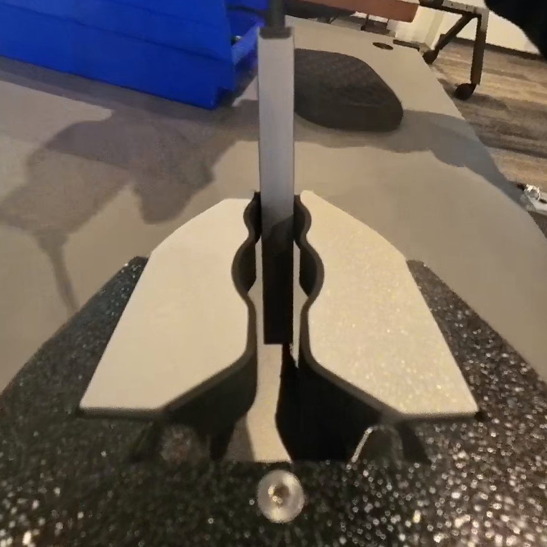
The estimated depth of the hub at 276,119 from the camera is 10.6 cm.
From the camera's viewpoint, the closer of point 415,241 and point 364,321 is point 364,321.
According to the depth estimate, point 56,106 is 31.7 cm from the camera.
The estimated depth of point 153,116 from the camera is 33.3 cm.
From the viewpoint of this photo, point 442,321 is 8.1 cm away.
